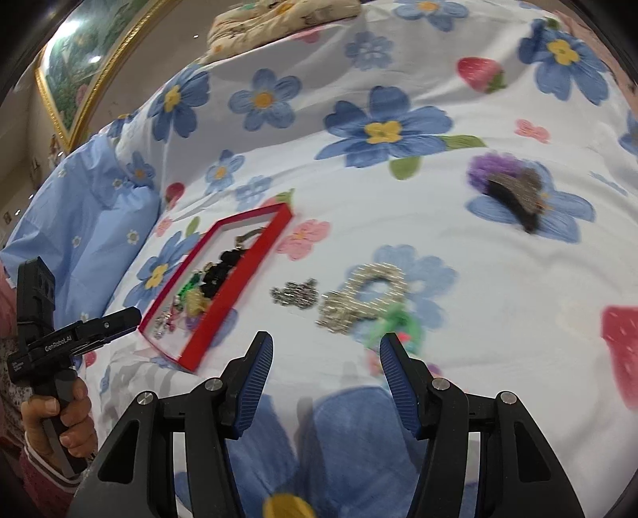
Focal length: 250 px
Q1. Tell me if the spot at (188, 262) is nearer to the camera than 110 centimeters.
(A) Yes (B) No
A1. (A) Yes

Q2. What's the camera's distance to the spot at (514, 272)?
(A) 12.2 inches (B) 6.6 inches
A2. (B) 6.6 inches

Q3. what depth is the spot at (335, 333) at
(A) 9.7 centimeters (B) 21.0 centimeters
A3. (B) 21.0 centimeters

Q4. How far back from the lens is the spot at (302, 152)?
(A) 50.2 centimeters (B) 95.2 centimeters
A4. (A) 50.2 centimeters

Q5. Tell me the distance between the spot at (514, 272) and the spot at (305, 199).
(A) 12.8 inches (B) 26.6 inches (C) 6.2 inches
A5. (A) 12.8 inches

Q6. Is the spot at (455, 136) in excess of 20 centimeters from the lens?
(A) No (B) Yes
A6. (B) Yes

